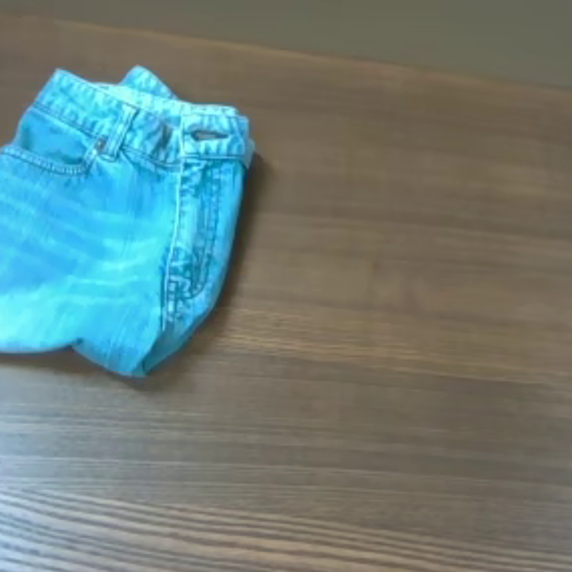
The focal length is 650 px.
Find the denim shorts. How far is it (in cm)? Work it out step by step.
Pixel: (77, 261)
Opposite edges: (1, 349), (205, 107)
Size in pixels = √((205 - 1)² + (349 - 107)²) = 317 px
Real size ≈ 25.4 cm
Distance from the camera = focal length × real size / size in pixels = 650 × 25.4 / 317 = 52.1 cm
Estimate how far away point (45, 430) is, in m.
0.452
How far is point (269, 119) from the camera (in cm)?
67.0
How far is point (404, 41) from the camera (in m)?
0.726
